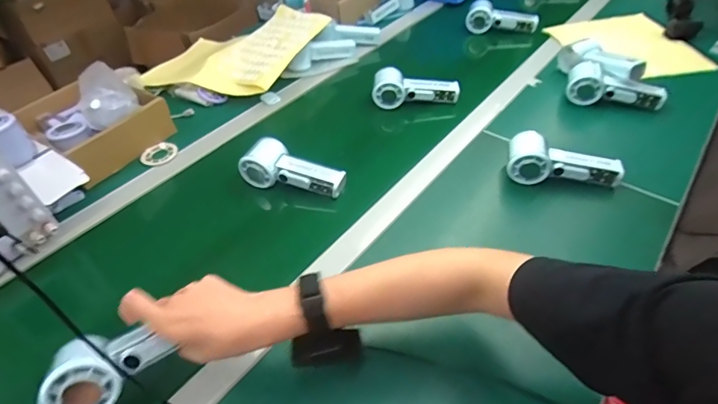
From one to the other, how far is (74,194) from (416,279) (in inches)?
22.47

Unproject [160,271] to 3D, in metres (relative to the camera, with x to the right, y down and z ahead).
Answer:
(-0.387, 0.136, 0.835)

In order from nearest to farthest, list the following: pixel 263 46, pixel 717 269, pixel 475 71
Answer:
pixel 263 46 < pixel 475 71 < pixel 717 269

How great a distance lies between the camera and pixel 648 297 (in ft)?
0.889

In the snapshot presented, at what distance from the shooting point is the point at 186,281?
854mm

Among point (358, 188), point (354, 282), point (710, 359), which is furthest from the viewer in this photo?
point (358, 188)

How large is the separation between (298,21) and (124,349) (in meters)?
0.758

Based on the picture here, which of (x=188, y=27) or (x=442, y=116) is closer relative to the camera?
(x=442, y=116)

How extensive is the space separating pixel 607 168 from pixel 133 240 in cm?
81.7

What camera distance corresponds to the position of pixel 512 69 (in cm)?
114.9

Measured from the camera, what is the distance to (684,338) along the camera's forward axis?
0.258 m

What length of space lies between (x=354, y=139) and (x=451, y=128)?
24.2 centimetres

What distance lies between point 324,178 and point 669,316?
458mm

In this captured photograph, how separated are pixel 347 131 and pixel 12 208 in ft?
2.102

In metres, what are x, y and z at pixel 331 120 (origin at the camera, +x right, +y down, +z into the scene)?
(-0.063, -0.190, 0.996)

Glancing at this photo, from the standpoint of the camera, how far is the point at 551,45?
40.71 inches

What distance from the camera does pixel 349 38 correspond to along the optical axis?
0.945 meters

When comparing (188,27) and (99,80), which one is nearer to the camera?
(99,80)

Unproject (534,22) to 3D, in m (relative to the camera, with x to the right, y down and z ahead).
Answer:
(0.426, -0.437, 1.046)

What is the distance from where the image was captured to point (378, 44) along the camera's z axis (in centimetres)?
97.9

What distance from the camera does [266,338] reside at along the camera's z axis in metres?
0.387

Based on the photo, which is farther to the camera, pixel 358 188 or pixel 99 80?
pixel 358 188

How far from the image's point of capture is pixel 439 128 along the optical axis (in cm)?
86.8
